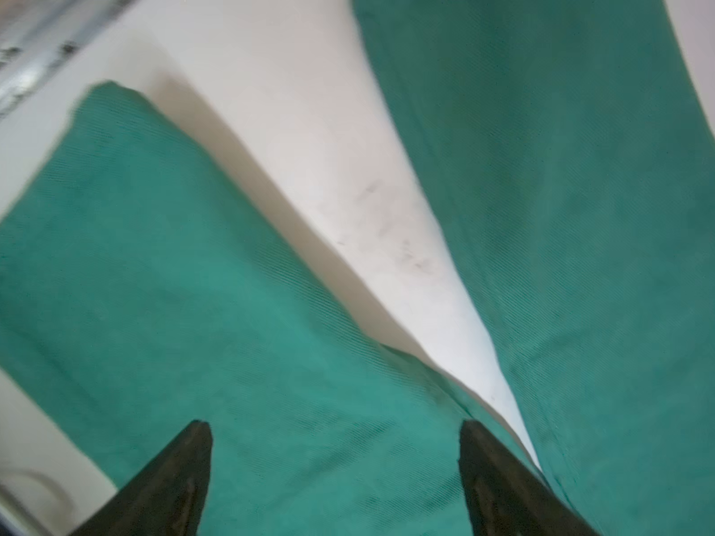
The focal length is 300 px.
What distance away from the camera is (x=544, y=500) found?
2.61 inches

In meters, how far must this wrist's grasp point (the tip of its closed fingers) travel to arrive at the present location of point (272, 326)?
0.09

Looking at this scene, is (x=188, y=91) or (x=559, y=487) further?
(x=559, y=487)

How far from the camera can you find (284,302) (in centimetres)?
16.3

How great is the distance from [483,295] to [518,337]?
37mm

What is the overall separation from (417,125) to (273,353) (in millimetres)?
154

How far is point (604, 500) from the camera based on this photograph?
0.755 ft

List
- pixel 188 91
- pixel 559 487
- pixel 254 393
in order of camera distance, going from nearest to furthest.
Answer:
pixel 188 91
pixel 254 393
pixel 559 487

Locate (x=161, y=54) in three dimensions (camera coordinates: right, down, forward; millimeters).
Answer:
(-107, -109, 155)

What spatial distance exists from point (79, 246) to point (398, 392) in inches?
7.95

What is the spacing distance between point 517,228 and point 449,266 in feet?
0.15

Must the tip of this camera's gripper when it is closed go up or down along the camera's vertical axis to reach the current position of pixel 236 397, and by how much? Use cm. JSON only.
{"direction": "down", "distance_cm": 2.5}

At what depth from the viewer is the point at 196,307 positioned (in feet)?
0.56

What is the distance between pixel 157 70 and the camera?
0.510 ft

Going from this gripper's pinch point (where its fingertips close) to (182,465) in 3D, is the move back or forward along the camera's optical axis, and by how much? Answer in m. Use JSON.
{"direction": "back", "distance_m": 0.020}

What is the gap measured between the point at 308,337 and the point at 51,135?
6.93 inches

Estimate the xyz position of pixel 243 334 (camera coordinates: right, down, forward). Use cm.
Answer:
(-7.0, 3.8, 17.7)

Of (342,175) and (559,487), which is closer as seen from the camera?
(342,175)

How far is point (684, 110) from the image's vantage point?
0.20m

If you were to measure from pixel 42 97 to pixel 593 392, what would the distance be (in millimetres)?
376

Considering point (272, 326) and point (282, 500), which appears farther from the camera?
point (282, 500)

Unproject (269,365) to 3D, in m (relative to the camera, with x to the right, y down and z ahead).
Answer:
(-0.055, 0.057, 0.182)

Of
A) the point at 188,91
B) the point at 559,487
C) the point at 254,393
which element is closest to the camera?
the point at 188,91

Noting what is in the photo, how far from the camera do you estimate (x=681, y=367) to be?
22.2 centimetres

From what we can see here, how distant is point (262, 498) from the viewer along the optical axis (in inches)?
7.74

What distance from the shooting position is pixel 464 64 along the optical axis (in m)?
0.17

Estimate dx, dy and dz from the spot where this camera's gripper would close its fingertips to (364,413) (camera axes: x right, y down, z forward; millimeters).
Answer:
(11, 39, 102)
